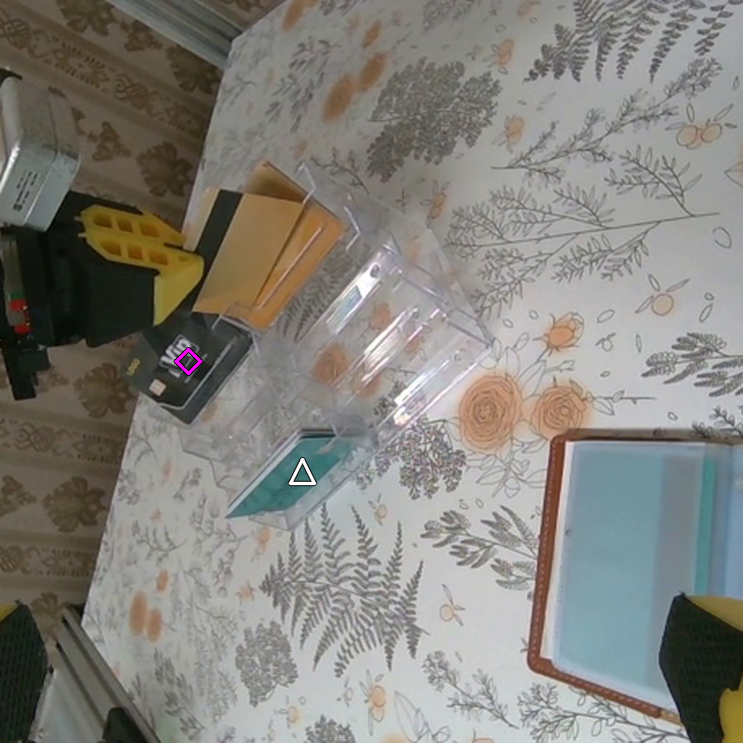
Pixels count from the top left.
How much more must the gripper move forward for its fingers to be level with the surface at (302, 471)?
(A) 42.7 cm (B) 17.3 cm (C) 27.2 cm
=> C
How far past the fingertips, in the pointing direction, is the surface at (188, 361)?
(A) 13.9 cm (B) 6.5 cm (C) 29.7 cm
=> C
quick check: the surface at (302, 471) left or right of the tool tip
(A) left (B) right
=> A
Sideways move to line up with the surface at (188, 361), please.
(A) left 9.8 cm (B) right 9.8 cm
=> A
